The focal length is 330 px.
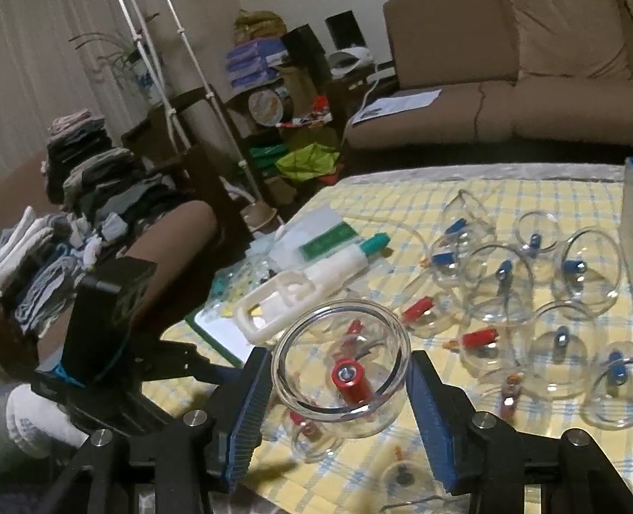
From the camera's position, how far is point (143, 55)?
36.15 inches

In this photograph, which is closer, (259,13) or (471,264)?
(471,264)

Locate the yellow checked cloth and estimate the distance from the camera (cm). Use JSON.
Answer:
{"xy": [347, 471], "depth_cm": 21.9}

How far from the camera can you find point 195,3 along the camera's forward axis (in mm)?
1483

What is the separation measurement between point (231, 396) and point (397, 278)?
319 mm

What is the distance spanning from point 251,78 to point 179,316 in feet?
4.760

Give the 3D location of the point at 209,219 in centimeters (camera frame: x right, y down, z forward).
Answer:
(-33.3, -11.8, 99.0)

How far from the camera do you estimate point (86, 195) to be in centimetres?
87.5

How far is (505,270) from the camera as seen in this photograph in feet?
0.954

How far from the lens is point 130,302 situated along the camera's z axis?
0.201 metres

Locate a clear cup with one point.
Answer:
(341,360)

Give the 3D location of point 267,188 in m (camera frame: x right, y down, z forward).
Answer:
(-0.240, -0.336, 1.601)

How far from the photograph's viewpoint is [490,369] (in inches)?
9.46

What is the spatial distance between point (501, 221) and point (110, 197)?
3.447ft

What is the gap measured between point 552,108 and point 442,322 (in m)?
0.876

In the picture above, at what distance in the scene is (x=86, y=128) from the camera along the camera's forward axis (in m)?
0.898

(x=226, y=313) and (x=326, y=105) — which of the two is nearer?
(x=226, y=313)

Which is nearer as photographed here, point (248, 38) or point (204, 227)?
point (204, 227)

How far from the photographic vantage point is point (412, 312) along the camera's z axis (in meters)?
0.304
